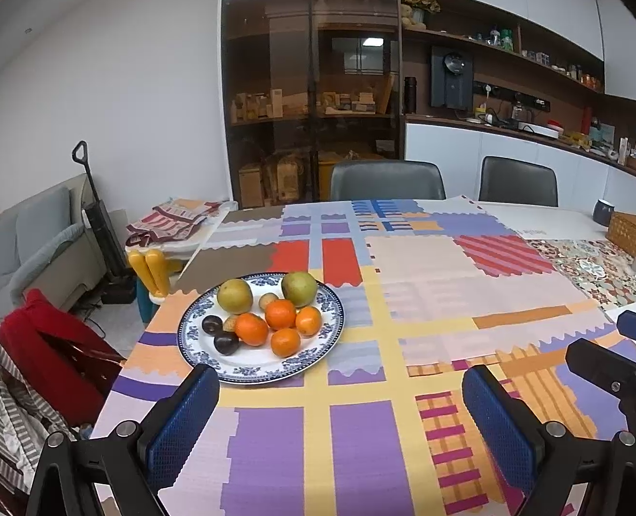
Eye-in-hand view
straight-line distance the blue-patterned plate at x=330, y=336 to the surface at x=117, y=115:
2.00 meters
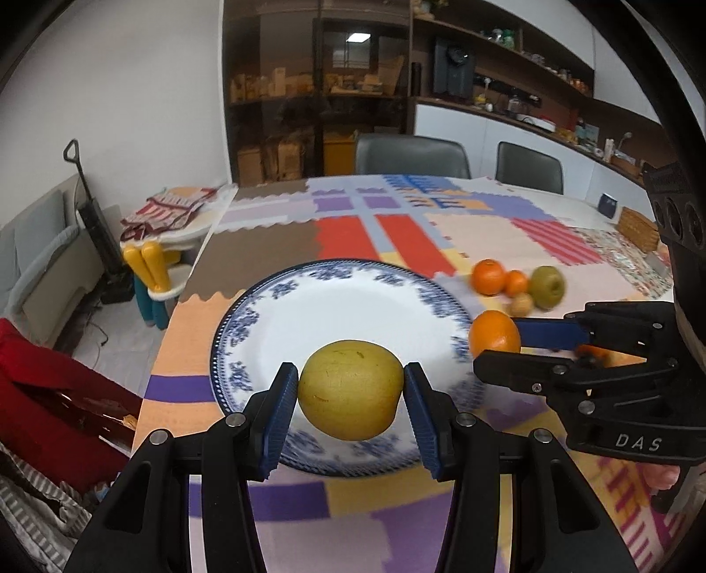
straight-line distance the yellow-green pear at x=351, y=388 to the surface at x=145, y=131:
1.78 meters
